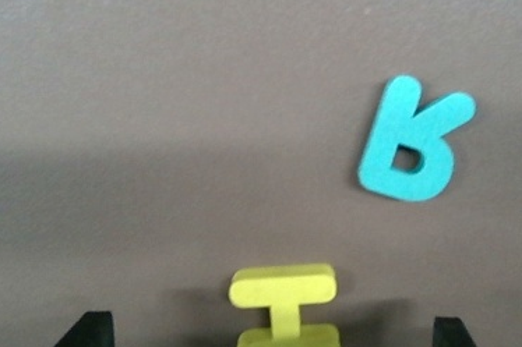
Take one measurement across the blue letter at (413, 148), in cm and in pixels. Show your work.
Actual size ≈ 2.7 cm
Edge pixels: (398, 198), (427, 106)
Apparent size = sqrt((427 - 398)^2 + (198 - 106)^2) = 96 px
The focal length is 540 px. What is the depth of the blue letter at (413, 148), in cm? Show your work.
Distance = focal length * actual size / apparent size = 540 * 2.7 / 96 = 15.2 cm
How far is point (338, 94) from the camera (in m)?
0.16
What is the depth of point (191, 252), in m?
0.16
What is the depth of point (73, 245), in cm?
16.4
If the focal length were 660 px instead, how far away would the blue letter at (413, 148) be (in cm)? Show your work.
Distance = focal length * actual size / apparent size = 660 * 2.7 / 96 = 18.6 cm
